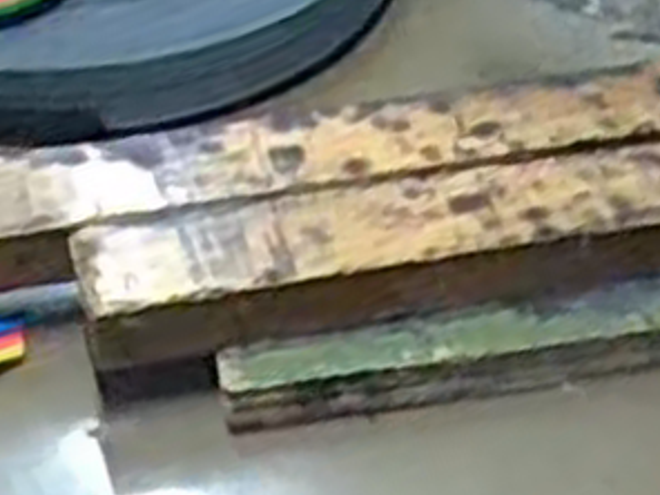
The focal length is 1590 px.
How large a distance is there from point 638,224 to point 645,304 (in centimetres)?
2.5

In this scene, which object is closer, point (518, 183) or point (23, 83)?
point (518, 183)

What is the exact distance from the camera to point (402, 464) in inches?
17.82

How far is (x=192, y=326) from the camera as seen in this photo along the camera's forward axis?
0.46 m

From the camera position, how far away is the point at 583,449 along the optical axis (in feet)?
1.49

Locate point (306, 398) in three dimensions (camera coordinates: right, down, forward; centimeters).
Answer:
(-0.7, 4.4, 46.9)

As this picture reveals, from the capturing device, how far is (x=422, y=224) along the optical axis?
477mm

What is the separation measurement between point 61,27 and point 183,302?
197 millimetres

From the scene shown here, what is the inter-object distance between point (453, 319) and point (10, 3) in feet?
0.75

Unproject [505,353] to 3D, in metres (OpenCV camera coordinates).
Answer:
(0.053, 0.032, 0.478)

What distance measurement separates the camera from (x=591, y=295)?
1.595 ft

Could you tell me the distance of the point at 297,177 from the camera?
1.611 ft

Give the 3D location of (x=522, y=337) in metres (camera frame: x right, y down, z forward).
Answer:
(0.059, 0.027, 0.480)

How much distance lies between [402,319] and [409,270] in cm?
1.8

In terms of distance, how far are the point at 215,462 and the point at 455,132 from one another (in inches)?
5.15

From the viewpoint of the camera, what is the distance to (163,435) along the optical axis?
46.9 centimetres

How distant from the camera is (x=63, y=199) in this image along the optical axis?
485mm

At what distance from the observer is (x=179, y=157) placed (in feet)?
1.64
